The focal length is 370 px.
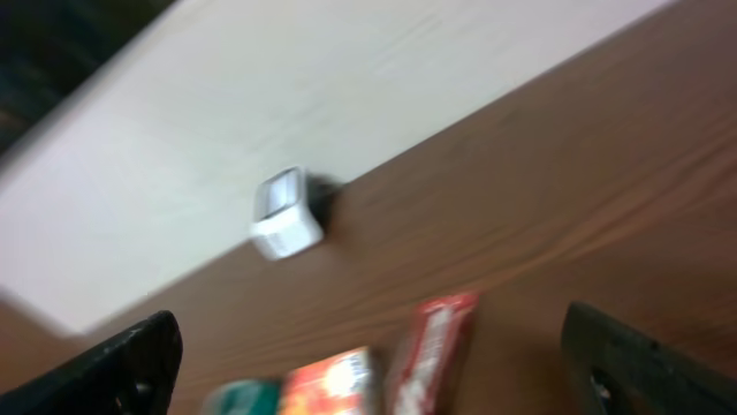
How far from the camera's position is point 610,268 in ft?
0.874

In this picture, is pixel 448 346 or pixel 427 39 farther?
pixel 427 39

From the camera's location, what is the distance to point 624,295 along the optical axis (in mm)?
247

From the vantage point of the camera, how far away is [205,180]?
66.6 cm

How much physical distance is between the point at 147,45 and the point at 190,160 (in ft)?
0.618

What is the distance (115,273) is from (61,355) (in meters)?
0.288

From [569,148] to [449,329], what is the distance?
24.0 cm

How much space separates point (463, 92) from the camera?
1.829 feet

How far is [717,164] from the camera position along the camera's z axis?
27.8cm

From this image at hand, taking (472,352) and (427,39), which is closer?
(472,352)

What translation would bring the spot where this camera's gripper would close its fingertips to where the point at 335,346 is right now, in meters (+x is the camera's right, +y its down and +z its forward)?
(-0.029, 0.102, 0.270)

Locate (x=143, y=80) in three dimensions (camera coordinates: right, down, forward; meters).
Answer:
(-0.345, -0.195, 0.576)

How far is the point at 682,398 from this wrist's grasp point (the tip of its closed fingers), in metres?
0.062

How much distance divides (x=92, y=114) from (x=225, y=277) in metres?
0.348

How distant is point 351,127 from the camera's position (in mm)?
597

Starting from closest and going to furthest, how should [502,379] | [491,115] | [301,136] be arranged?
[502,379] → [491,115] → [301,136]

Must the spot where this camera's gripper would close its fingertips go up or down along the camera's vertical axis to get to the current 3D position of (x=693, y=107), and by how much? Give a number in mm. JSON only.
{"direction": "up", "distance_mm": 123}

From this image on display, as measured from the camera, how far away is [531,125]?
46.8 centimetres

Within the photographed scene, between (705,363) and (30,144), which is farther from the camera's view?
(30,144)

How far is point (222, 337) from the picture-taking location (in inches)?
19.84

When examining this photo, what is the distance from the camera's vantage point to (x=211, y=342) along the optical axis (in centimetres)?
51.0

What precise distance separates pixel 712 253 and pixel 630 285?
0.049 m

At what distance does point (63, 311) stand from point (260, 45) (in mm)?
835

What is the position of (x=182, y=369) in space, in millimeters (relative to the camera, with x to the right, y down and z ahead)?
(-245, 219, 497)

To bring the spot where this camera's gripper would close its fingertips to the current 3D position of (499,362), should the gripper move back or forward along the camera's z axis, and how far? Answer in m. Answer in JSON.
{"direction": "forward", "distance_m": 0.167}

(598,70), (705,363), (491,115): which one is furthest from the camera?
(491,115)

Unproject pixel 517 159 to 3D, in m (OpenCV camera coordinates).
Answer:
(0.175, -0.053, 0.429)
